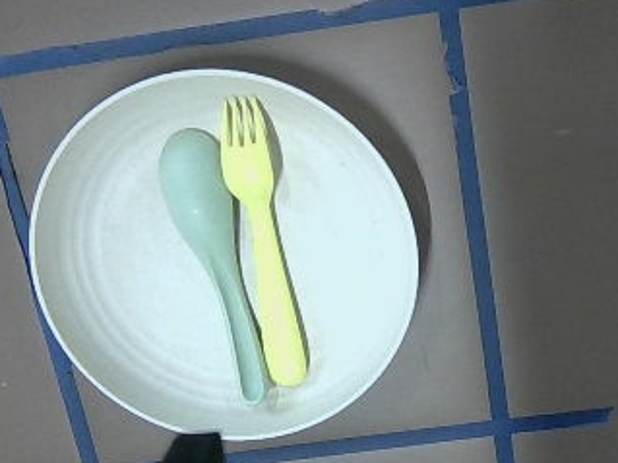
<question>Moving sideways at a steady speed, the pale grey-green spoon at column 196, row 198 would exit the picture quickest by heading which way, right or left?
A: left B: right</question>
<answer>A</answer>
<question>If you faced the camera, which of your ears, right or left, would be farther from the plate at column 132, row 308?
A: left B: right</question>
<answer>A</answer>
<question>Dragging the plate at column 132, row 308 to the right in the image: away from the centre or toward the centre?
A: toward the centre B: away from the centre</question>
<answer>A</answer>
